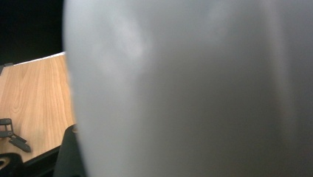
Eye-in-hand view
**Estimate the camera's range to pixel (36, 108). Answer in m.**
0.365 m

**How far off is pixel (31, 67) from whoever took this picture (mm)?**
456 mm

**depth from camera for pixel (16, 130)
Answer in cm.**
32.8 cm

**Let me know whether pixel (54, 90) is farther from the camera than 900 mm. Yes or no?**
No

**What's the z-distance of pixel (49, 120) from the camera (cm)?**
34.5 cm

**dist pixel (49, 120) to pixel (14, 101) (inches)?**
4.5 in

